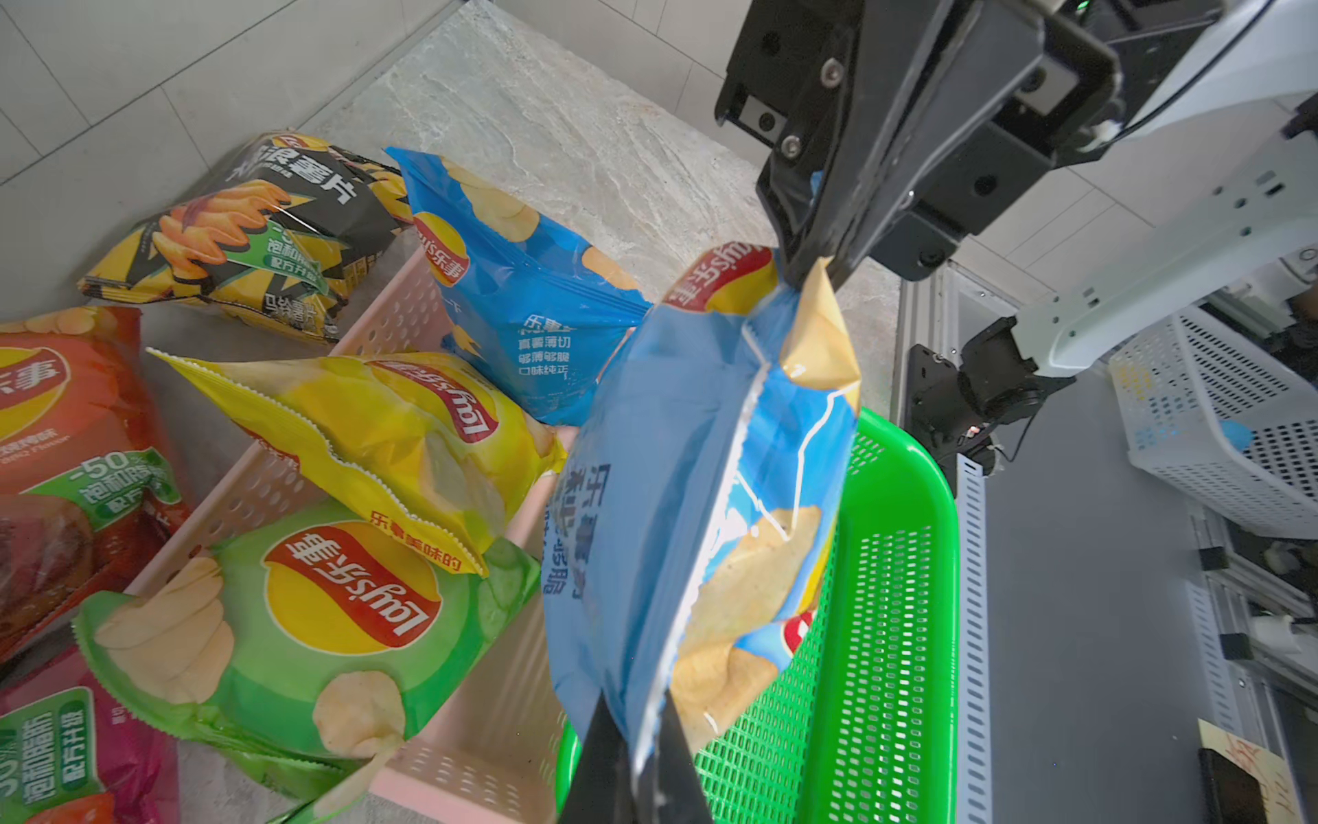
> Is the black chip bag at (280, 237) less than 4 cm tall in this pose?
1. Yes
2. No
2. No
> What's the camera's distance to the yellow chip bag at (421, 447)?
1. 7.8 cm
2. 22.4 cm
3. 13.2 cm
2. 22.4 cm
